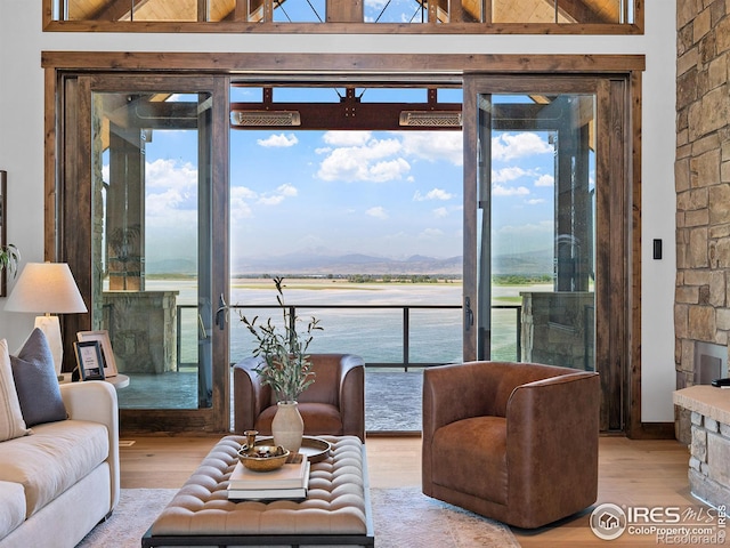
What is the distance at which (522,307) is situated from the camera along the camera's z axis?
5.27 metres

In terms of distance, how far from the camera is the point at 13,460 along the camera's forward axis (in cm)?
271

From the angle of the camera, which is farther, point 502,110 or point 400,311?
point 400,311

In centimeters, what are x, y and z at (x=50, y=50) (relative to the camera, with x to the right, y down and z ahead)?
(-227, -161, 511)

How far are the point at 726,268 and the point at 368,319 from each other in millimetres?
7081

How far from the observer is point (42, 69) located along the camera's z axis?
511cm

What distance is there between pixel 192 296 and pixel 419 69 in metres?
2.37

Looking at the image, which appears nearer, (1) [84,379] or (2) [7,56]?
(1) [84,379]

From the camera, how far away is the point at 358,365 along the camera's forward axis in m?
4.32

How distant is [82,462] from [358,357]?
193 cm

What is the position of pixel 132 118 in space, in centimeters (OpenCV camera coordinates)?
(-173, -116, 526)

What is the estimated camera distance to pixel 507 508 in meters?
3.34

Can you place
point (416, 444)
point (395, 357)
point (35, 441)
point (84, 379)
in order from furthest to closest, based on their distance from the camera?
1. point (395, 357)
2. point (416, 444)
3. point (84, 379)
4. point (35, 441)

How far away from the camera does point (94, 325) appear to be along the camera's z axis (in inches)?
205

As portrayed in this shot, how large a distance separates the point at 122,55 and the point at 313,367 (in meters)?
2.66

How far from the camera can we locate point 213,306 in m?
5.21

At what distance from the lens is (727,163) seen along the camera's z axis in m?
4.43

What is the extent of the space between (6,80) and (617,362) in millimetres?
4915

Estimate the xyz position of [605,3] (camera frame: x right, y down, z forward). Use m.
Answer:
(1.80, -2.02, 5.29)

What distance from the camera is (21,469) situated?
2652 millimetres

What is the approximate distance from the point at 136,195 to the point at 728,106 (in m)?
4.10

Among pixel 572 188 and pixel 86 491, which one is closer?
pixel 86 491

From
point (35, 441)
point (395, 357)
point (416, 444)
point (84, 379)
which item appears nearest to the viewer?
point (35, 441)
